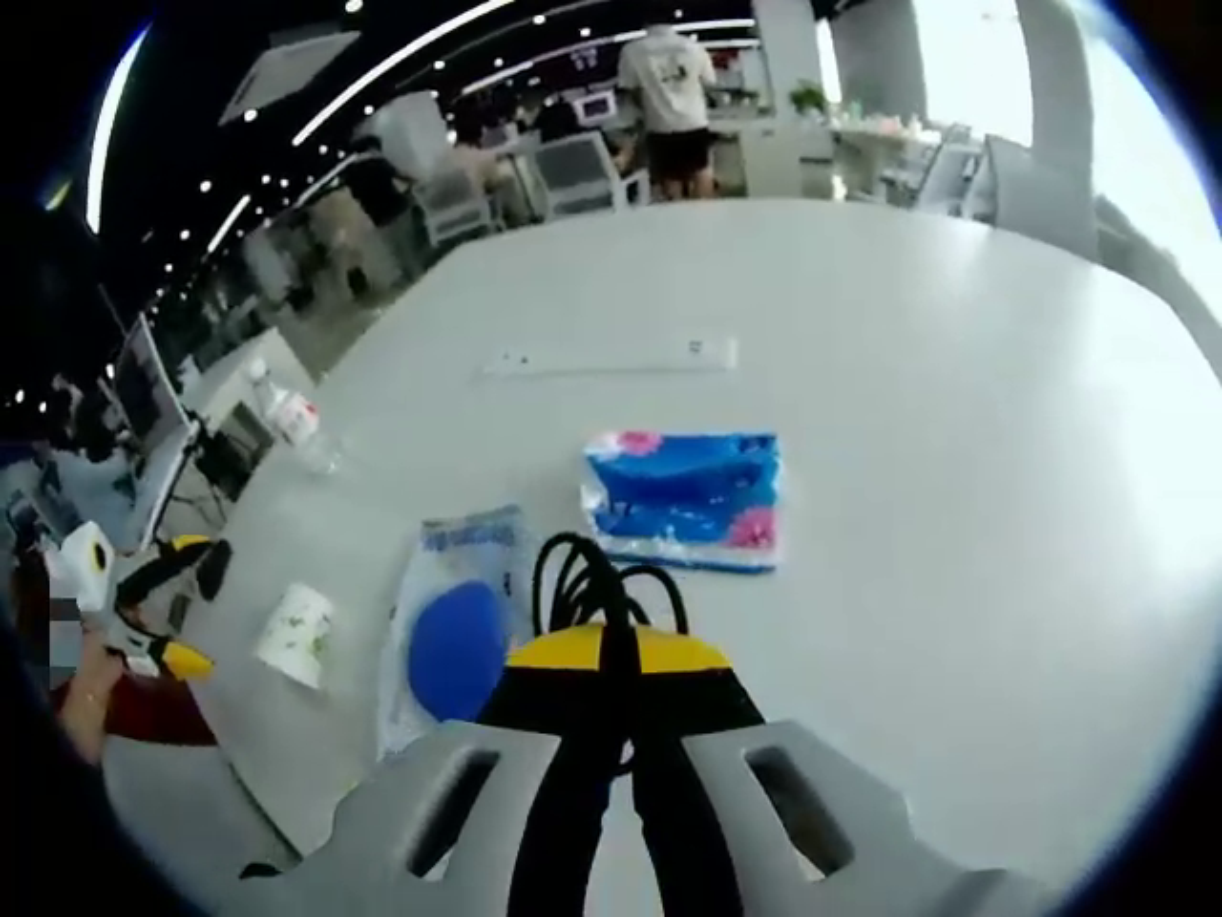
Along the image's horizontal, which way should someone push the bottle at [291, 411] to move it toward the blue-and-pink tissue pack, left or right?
right
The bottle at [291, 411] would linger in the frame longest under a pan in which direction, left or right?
left
